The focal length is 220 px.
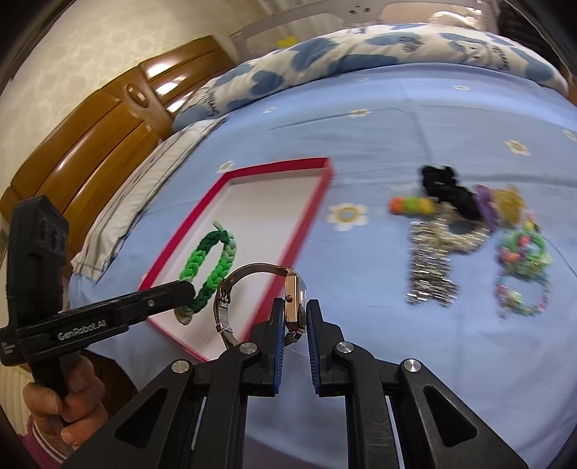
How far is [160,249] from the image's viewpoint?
0.361 meters

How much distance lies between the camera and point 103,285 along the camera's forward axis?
39.0cm

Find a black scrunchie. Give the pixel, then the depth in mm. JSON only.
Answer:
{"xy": [447, 188], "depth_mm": 173}

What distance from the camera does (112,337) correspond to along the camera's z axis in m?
0.269

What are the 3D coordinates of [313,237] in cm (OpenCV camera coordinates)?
(2.2, -1.1, 24.2)

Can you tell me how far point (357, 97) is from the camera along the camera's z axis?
450 millimetres

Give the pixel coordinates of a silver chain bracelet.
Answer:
(429, 263)

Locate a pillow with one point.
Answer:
(361, 58)

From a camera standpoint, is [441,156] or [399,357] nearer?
[399,357]

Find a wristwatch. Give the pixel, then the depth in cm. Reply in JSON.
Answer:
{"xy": [294, 296], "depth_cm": 11.6}

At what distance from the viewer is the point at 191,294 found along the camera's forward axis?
0.164 m

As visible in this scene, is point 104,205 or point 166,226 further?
point 104,205

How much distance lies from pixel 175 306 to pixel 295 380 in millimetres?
110

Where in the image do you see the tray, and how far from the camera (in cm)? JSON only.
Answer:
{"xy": [317, 195], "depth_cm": 26.0}

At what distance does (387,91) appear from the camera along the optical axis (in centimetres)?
42.3

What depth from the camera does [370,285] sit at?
0.601ft

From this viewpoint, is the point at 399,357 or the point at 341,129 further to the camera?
the point at 341,129

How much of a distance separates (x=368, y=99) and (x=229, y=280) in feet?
1.720

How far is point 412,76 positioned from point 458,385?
30.03 inches

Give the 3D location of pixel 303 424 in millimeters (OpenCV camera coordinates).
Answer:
(7, 130, 127)

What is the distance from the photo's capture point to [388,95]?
0.408 meters

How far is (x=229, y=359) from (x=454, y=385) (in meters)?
0.151
